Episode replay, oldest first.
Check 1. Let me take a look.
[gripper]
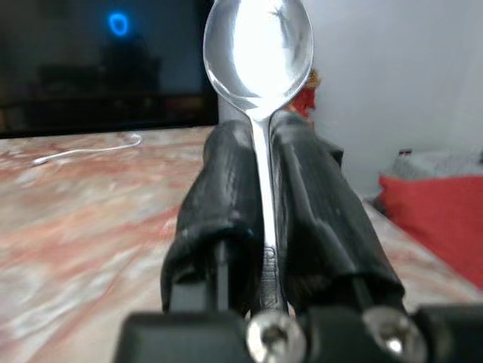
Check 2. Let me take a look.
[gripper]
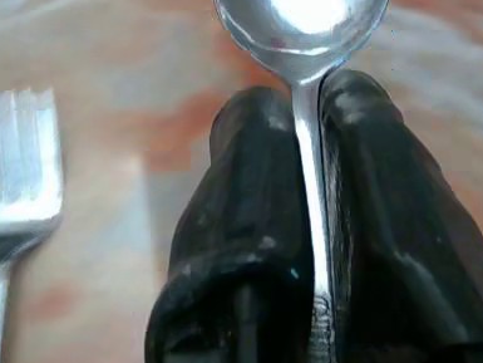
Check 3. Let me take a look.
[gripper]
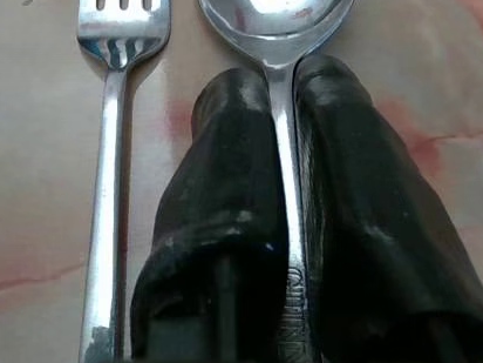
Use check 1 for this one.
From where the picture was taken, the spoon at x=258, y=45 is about 4 in away.
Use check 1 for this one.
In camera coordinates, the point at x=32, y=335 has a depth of 9 in.
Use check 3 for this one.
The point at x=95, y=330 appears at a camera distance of 3 in.
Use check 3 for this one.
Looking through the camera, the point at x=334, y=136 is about 3 in away.
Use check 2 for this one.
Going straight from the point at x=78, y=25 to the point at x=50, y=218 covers 4 in.
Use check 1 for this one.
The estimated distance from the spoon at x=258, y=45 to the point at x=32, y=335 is 10 in.
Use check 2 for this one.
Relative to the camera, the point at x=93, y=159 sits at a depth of 6 in.
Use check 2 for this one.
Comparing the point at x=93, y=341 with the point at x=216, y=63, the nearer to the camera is the point at x=93, y=341.
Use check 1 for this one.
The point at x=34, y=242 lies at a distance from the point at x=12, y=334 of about 5 in.
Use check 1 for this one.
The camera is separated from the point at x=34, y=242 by 13 in.
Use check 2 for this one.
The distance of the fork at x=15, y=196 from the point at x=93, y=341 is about 2 in.
